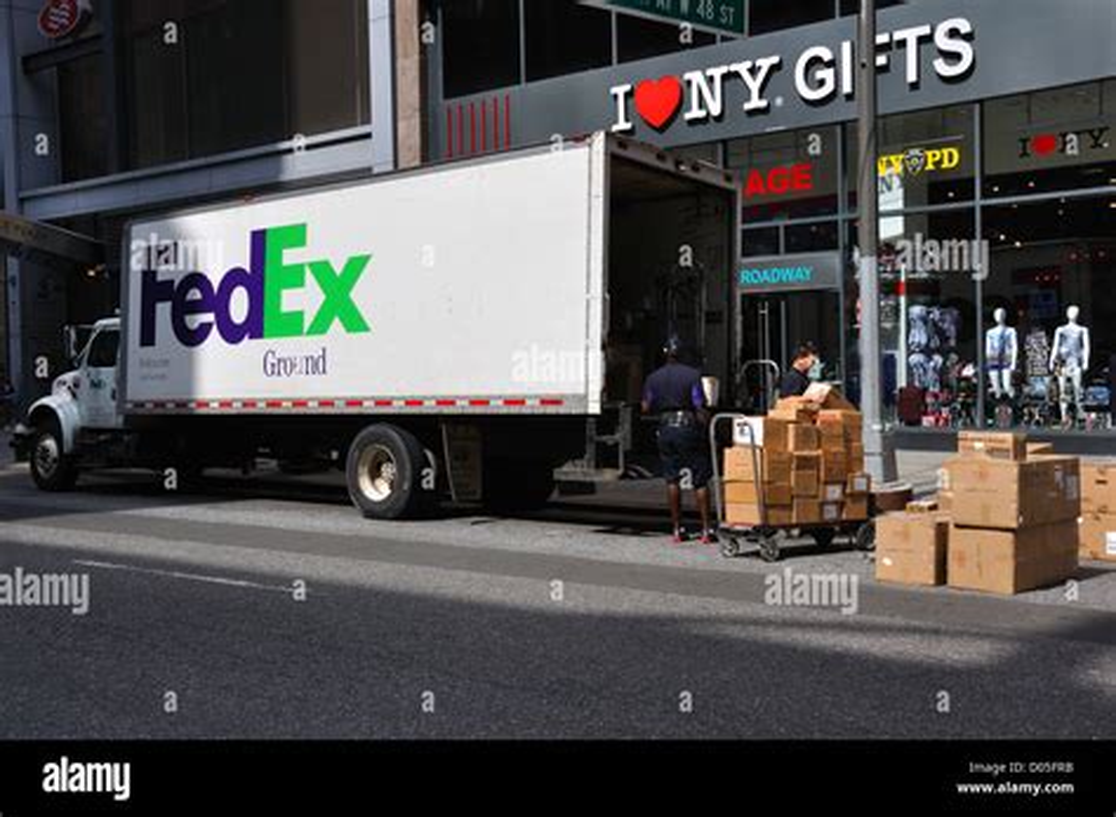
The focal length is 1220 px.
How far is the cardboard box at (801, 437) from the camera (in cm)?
1073.4
